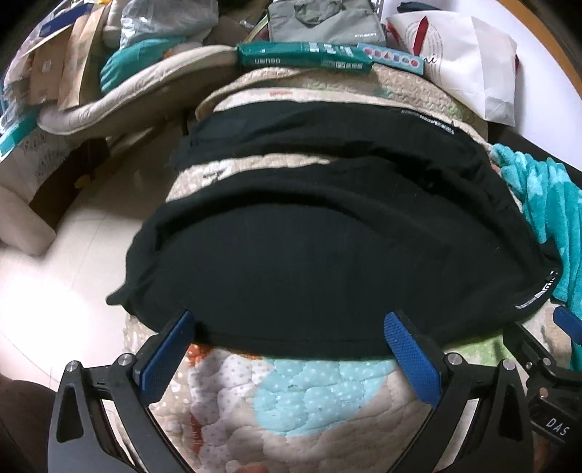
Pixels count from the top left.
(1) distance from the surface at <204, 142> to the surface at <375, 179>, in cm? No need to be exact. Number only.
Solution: 21
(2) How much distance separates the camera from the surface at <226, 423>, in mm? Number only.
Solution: 86
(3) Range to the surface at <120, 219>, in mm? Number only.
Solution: 608
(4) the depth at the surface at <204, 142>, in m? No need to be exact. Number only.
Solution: 0.25
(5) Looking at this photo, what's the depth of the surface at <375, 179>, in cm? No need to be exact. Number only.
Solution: 19
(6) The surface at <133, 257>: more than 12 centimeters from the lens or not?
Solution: Yes
